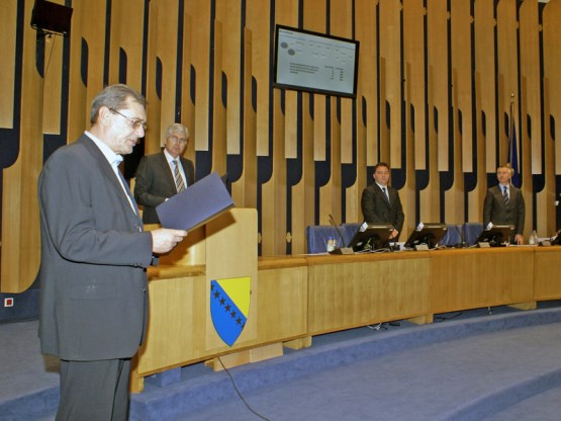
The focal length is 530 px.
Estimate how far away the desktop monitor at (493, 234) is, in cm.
493.8
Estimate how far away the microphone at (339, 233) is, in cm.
399.0
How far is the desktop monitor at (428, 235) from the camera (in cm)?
446.5
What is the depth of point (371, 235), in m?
4.070
